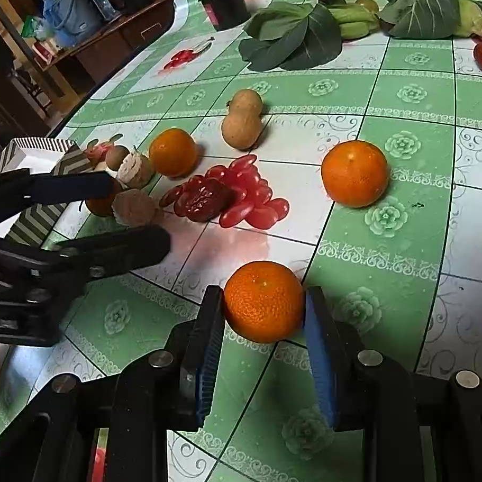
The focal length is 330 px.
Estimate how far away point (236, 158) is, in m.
0.214
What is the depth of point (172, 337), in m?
0.089
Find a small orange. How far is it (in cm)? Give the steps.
Pixel: (265, 297)
Edges: (264, 261), (264, 343)
Apparent size = 343 - 261 = 82 px
Actual size ≈ 2.9 cm
Depth = focal length × actual size / apparent size = 330 × 2.9 / 82 = 11.7 cm
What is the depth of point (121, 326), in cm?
16.7
